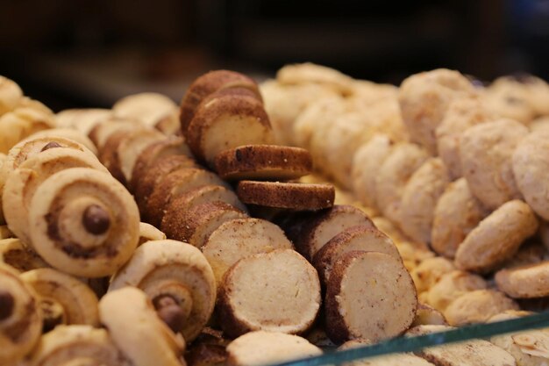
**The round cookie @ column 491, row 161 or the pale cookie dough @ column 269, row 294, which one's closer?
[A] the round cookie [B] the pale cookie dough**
B

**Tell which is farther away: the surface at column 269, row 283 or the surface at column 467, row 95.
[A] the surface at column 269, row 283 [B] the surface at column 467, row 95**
B

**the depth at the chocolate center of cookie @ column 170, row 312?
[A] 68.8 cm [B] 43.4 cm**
B

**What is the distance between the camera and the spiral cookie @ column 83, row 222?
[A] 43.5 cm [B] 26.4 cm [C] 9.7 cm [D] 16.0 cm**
A

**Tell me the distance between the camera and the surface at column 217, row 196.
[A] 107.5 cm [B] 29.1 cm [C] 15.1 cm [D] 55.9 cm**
D

